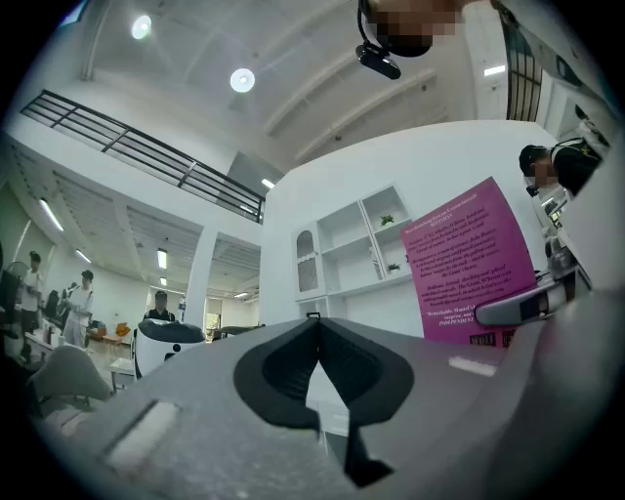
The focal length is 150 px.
Please report the distance between the lens and the point at (253, 242). Answer in inches. Return JSON. Answer: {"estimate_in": 93.1}
Which one is closer to the lens, the point at (313, 161) or the point at (327, 331), in this image? Return JSON. Answer: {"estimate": "point at (327, 331)"}
How far is the point at (354, 272) from me, looking through this camera, in inches? Return JSON. Answer: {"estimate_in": 45.9}
does the point at (193, 327) exceed 20 inches in distance from the camera
Return JSON. Answer: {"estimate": true}
what is distance of the point at (380, 291) to the camera
Answer in inches. Return JSON. Answer: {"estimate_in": 39.8}
